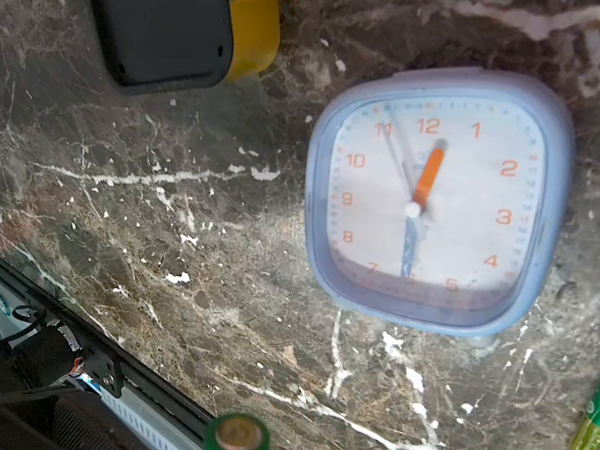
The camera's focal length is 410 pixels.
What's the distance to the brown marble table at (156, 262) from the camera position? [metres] About 0.340 m.
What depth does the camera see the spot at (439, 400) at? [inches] About 9.6 in.
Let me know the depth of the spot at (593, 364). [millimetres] About 199 mm.
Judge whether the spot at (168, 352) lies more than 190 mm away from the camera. Yes.
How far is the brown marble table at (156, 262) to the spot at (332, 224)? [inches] About 7.9 in.
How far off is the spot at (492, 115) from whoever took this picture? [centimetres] About 15.9 cm.
